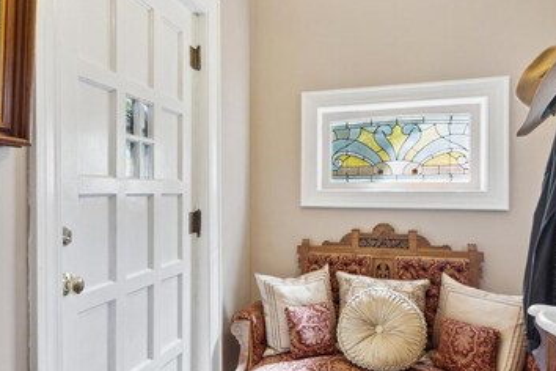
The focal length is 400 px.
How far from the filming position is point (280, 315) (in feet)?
7.02

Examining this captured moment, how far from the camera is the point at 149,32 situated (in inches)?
65.2

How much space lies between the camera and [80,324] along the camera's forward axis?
1220 mm

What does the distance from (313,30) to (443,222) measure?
1.45 metres

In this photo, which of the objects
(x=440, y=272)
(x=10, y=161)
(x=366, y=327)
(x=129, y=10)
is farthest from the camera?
(x=440, y=272)

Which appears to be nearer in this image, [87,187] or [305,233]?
[87,187]

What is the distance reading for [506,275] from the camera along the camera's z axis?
2.33 meters

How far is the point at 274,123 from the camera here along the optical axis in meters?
2.69

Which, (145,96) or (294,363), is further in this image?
(294,363)

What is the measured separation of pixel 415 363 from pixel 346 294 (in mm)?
484

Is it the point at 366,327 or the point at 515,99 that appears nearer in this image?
the point at 366,327

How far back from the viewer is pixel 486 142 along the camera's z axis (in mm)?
2383

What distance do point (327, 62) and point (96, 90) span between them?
166 centimetres

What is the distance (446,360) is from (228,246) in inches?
48.9

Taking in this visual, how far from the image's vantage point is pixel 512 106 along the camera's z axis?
236 centimetres

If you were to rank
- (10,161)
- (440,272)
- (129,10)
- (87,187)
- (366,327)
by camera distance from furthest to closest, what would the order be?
1. (440,272)
2. (366,327)
3. (129,10)
4. (87,187)
5. (10,161)

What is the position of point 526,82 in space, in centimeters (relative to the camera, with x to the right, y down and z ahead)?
(93, -38, 162)

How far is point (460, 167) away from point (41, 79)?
2212mm

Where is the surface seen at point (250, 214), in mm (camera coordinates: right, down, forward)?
(-201, 203, 2660)

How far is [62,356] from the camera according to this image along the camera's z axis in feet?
3.48

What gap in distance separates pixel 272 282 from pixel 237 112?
1.05 metres

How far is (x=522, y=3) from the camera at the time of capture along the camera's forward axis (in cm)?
240

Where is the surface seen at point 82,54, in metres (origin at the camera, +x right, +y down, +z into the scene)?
(-0.65, -0.43, 1.27)
